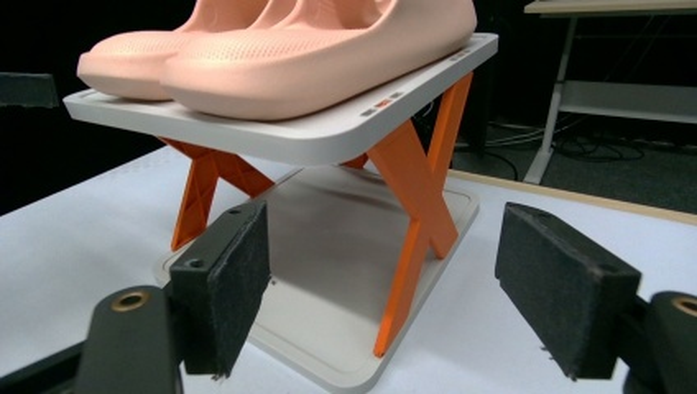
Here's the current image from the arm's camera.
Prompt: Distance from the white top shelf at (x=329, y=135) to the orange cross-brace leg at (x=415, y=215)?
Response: The estimated distance from the white top shelf at (x=329, y=135) to the orange cross-brace leg at (x=415, y=215) is 10.9 centimeters.

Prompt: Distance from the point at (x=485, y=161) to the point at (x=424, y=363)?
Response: The estimated distance from the point at (x=485, y=161) to the point at (x=424, y=363) is 179.5 centimeters.

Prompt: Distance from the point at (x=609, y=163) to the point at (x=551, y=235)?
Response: The estimated distance from the point at (x=609, y=163) to the point at (x=551, y=235) is 208.5 centimeters.

